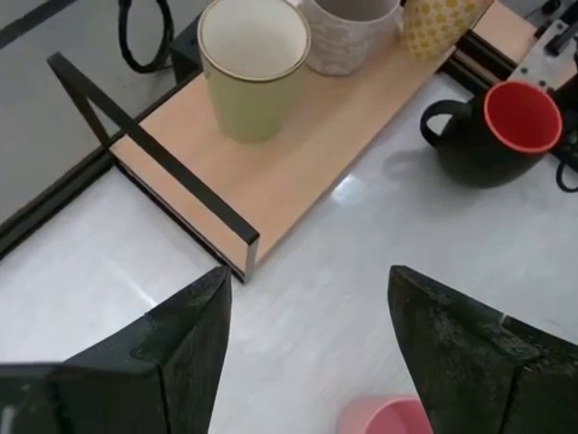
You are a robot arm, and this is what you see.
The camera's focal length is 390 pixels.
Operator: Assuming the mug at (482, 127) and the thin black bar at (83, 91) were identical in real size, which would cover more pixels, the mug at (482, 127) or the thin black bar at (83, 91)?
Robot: the thin black bar
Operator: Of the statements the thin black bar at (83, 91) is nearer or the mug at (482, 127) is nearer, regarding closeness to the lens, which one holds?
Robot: the thin black bar is nearer
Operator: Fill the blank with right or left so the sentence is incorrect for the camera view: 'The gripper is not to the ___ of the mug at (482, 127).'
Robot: left
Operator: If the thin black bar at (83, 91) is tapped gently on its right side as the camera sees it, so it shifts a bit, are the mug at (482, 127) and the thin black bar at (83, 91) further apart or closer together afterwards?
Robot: further apart
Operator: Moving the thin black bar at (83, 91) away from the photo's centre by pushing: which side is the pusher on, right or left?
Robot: right
